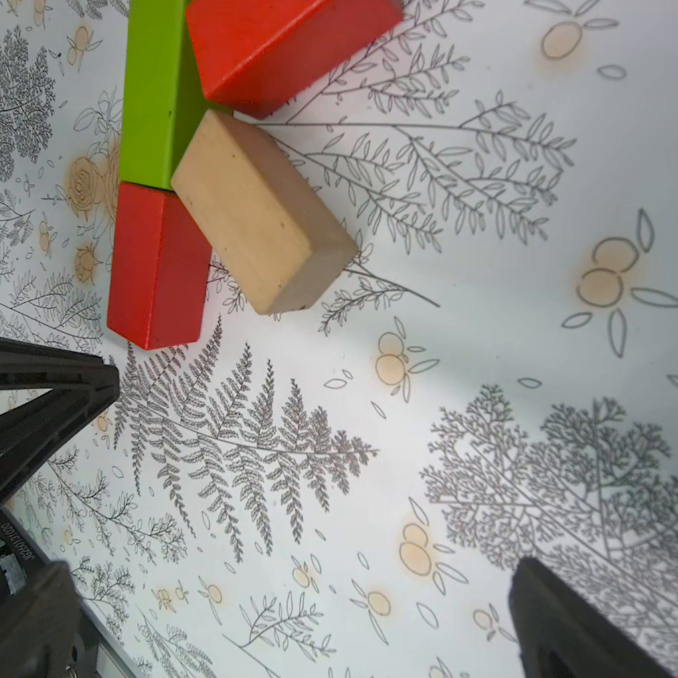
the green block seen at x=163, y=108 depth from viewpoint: 15.8cm
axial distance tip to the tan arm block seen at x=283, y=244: 6.8cm
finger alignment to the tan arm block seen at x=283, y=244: left: 0.2cm, up: 4.9cm
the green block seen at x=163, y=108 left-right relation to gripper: left
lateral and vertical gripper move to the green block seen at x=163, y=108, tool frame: left: 4.5cm, up: 8.3cm
